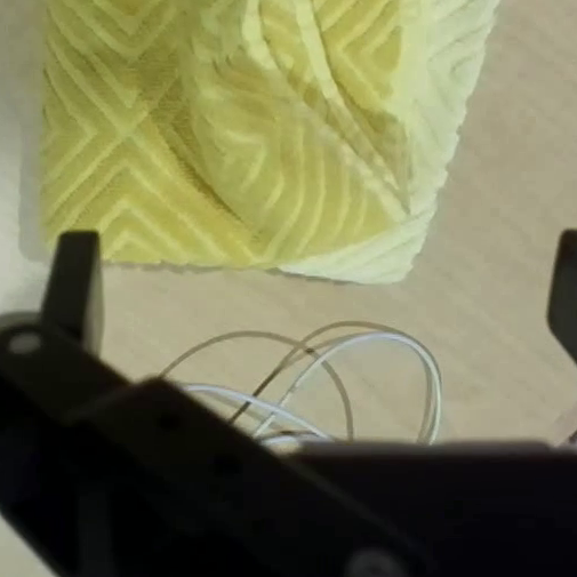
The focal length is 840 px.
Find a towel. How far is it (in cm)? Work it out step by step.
Position in the image: (202, 93)
Opposite edges: (48, 22), (490, 27)
Size in the image = sqrt((490 - 48)**2 + (27 - 22)**2) = 442 px
True size ~ 19.0 cm
Distance from the camera = focal length * true size / size in the image = 840 * 19.0 / 442 = 36.1 cm
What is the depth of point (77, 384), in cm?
10.6
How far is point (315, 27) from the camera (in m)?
0.351
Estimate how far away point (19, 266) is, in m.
0.390
